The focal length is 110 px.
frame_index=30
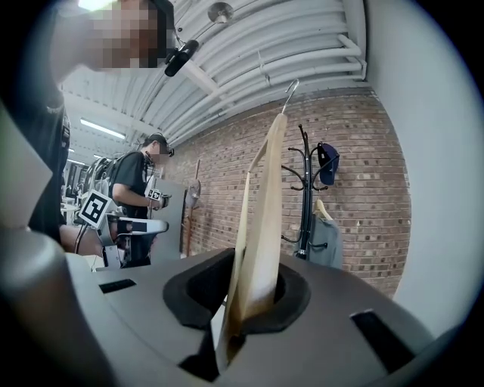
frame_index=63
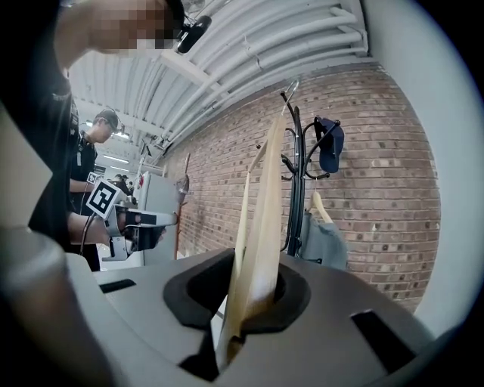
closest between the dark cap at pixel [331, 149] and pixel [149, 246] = pixel [149, 246]
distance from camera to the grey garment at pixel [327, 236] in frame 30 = 0.47m
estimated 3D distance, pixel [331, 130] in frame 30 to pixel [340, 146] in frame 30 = 0.18m
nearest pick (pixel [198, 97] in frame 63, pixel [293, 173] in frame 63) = pixel [293, 173] in frame 63
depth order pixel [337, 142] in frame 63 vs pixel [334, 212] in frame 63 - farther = pixel [334, 212] in frame 63
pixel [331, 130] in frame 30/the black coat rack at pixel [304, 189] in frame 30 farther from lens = pixel [331, 130] in frame 30
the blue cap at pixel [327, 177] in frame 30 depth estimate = 0.66m
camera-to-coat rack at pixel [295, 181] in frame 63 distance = 0.45m
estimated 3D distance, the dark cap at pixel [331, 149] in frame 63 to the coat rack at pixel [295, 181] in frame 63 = 0.27m
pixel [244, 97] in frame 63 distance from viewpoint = 1.20m
